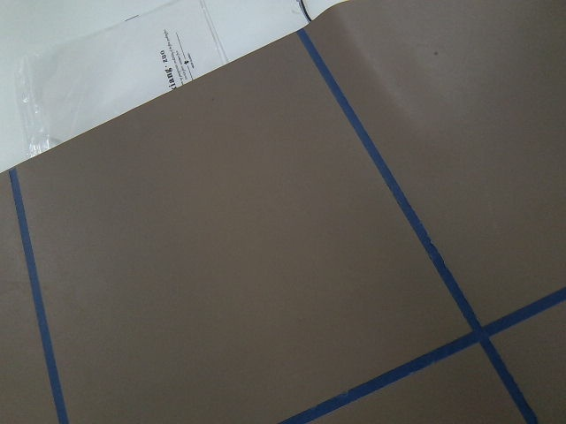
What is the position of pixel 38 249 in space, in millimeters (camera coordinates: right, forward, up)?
(-282, 473, -40)

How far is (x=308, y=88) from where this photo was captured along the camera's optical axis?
483 millimetres

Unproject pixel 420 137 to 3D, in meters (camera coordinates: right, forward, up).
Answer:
(0.147, 0.441, 0.083)

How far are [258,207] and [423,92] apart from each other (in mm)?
223

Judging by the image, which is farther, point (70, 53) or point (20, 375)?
point (70, 53)

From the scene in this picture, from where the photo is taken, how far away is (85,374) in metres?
0.420

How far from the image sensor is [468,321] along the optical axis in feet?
1.237

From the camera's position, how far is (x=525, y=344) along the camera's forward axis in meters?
0.364

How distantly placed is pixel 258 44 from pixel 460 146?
36.4 cm

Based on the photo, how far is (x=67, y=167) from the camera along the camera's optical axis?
1.646 ft

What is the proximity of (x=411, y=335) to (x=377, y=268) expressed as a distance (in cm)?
6.8

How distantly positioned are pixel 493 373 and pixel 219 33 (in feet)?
1.966

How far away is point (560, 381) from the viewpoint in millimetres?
352

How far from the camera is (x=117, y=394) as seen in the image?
40.8 centimetres

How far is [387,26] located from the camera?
19.35 inches

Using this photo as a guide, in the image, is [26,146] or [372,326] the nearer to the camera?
[372,326]

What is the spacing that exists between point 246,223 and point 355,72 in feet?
0.715

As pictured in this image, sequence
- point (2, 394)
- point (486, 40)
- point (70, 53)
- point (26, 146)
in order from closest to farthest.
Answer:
point (2, 394), point (486, 40), point (26, 146), point (70, 53)

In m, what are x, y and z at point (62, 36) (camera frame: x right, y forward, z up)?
(-0.385, 0.713, 0.310)

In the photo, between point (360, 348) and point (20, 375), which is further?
point (20, 375)

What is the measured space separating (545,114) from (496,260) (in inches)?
6.62

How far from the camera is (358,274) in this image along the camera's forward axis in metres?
0.406

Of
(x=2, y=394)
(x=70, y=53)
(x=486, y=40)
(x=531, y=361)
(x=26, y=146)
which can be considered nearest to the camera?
(x=531, y=361)
